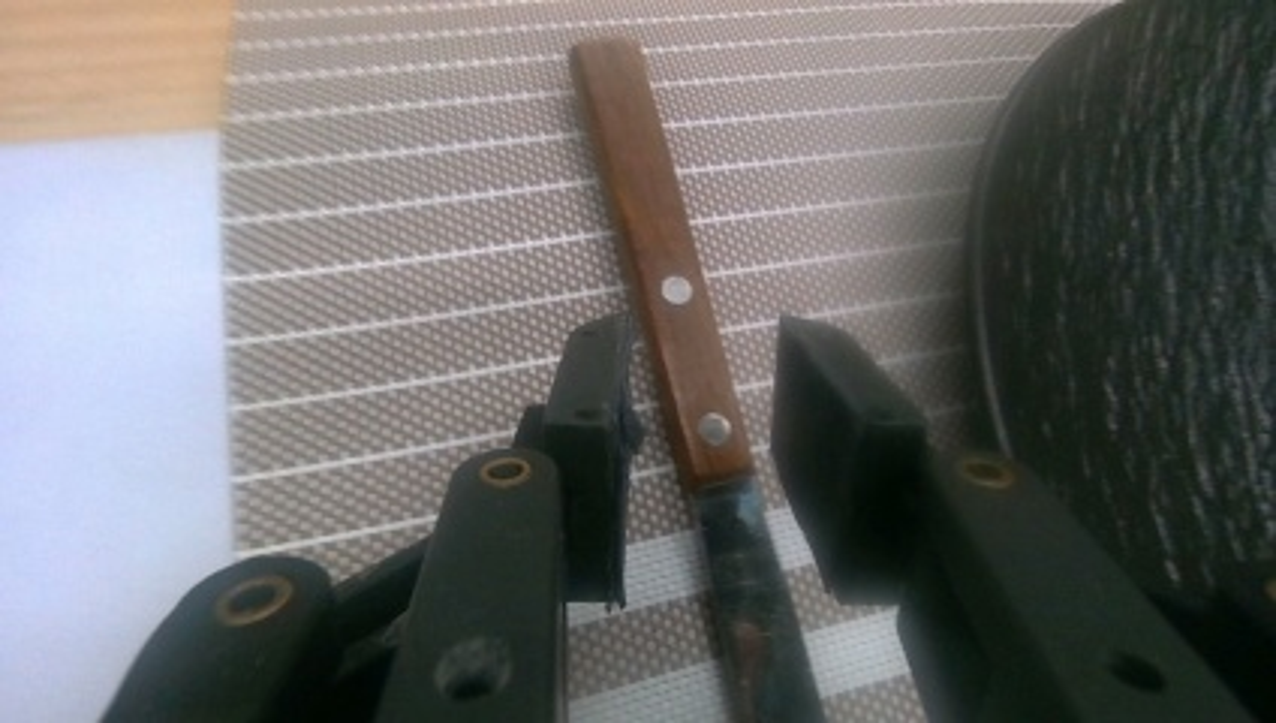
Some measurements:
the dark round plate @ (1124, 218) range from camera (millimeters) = 143
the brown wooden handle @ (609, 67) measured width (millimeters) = 15
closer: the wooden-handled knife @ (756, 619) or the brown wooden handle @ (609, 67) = wooden-handled knife
